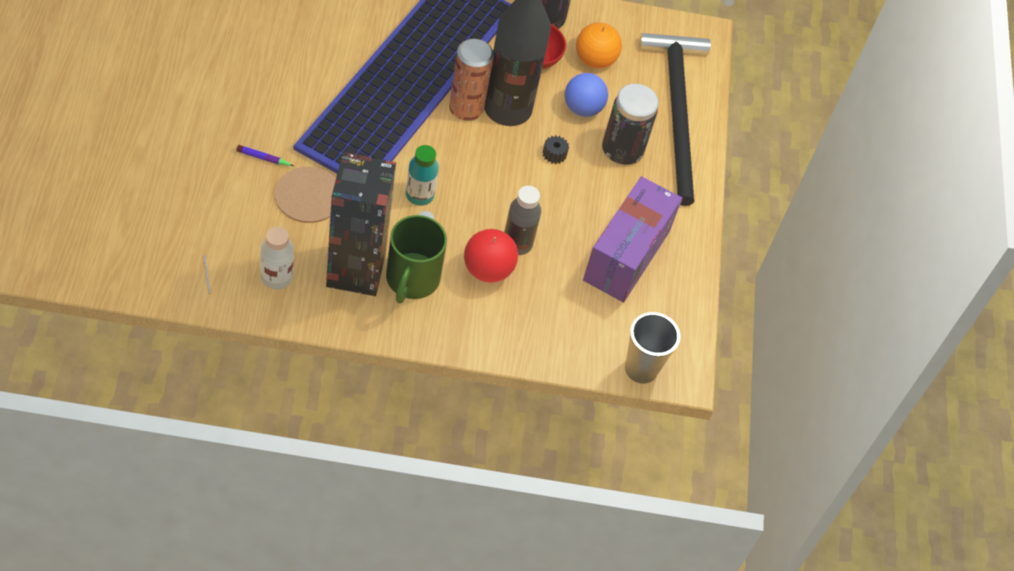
Q: camera to the keyboard at pixel <399, 82> distance pls
[m] Answer in JSON.
A: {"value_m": 2.45}
Q: Give the depth of pixel <530, 15> relative to the camera. [m] Answer in JSON.
A: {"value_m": 2.27}
Q: The mug at pixel <416, 246> is how far from the camera? [m] Answer in JSON.
A: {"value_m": 2.28}
Q: What's the depth of the pen at pixel <262, 156> in this frame? [m] Answer in JSON.
A: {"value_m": 2.35}
Q: camera to the coaster at pixel <306, 194> distance pls
[m] Answer in JSON.
A: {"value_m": 2.33}
